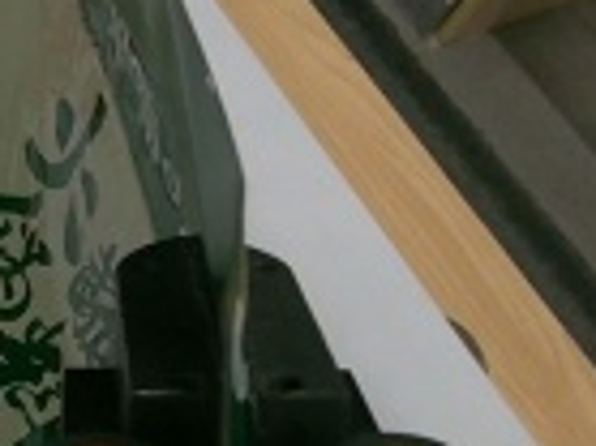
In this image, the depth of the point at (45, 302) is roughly 152 mm.
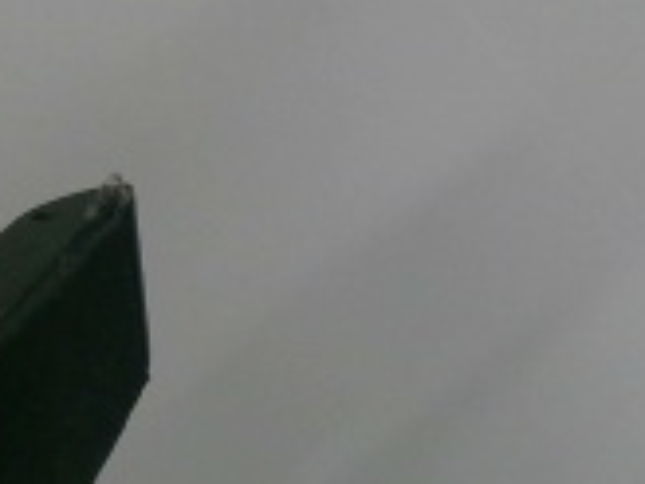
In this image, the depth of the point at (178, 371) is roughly 198 mm.
